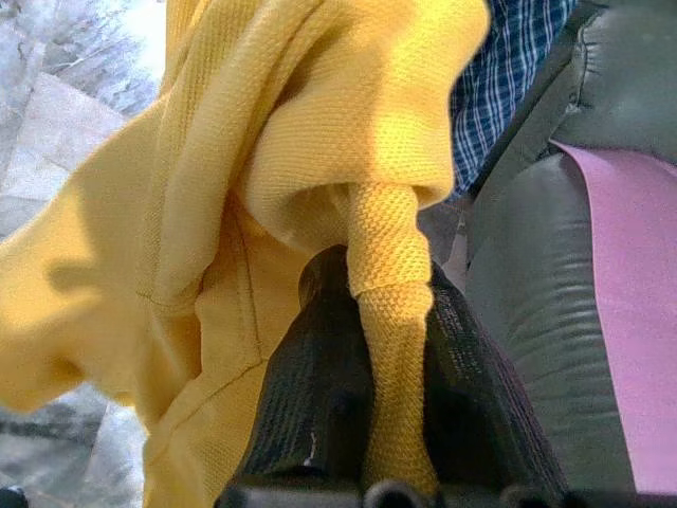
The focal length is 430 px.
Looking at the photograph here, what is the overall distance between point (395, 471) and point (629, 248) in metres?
0.618

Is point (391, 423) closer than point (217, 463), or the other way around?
point (391, 423)

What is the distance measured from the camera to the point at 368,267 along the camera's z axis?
6.5 centimetres

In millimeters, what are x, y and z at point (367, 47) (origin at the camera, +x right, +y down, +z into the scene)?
(5, -32, 67)

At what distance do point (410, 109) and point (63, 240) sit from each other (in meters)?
0.117

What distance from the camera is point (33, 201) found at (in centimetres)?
85.4

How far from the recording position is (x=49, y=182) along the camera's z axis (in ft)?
2.905

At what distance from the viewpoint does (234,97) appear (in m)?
0.075

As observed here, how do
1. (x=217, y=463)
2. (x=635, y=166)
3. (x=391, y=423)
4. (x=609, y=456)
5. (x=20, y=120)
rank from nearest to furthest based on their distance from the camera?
(x=391, y=423), (x=217, y=463), (x=609, y=456), (x=635, y=166), (x=20, y=120)

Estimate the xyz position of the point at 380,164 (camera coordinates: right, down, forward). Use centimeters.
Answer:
(0.6, -1.3, 6.5)

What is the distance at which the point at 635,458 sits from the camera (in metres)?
0.437

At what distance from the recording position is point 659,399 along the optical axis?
0.474 m

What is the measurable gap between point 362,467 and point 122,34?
1419mm

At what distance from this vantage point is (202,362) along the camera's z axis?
0.370 feet

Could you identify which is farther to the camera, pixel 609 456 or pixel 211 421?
pixel 609 456

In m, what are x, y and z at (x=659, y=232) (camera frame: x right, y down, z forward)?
(0.438, -0.022, 0.582)

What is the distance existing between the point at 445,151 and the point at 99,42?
1.368 m

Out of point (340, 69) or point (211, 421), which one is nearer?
point (340, 69)

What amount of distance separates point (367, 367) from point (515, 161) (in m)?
0.747

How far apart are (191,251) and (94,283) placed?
6.1 cm

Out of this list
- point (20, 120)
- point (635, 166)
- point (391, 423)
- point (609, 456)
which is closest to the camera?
point (391, 423)

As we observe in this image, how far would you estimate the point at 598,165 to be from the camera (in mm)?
595

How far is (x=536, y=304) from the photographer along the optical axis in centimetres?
60.5
